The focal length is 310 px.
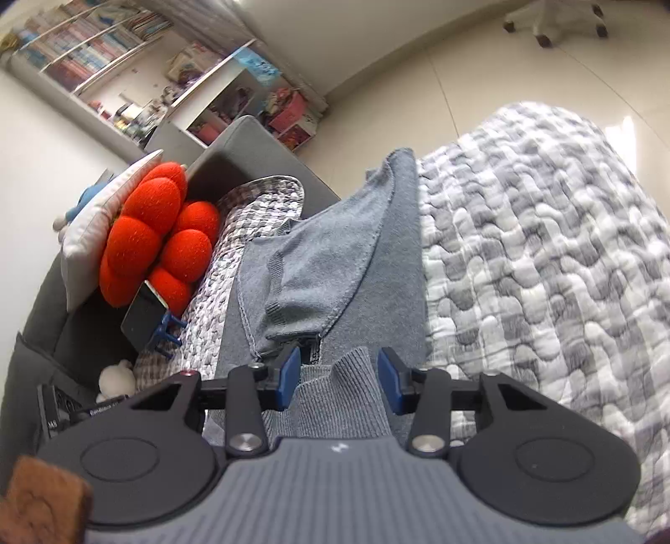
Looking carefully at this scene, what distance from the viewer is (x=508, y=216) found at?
0.693ft

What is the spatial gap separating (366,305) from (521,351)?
0.129 metres

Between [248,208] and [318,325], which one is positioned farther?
[248,208]

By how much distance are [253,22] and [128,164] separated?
122.9cm

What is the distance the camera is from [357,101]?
1.702 meters

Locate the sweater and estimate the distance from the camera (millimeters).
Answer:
[335, 260], 308 millimeters

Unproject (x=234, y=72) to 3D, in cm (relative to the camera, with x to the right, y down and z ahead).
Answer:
(-54.6, -109.8, 133.3)

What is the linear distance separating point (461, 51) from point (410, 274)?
5.483ft

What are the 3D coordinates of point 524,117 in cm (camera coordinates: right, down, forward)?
(20.2, -17.2, 25.7)

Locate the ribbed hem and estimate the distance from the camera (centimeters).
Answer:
(339,402), 19.1 centimeters

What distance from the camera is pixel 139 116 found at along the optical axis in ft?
3.727

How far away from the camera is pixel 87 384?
2.175 ft

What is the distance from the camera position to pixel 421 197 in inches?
11.36

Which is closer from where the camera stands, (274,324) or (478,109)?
(274,324)

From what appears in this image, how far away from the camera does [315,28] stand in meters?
1.498

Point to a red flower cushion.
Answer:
[155, 243]

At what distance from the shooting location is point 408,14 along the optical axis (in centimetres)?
134.5

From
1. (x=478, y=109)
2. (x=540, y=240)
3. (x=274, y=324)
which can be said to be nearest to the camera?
(x=540, y=240)

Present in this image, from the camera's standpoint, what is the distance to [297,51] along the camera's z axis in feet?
5.385

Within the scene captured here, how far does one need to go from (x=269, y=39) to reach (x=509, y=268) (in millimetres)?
2153
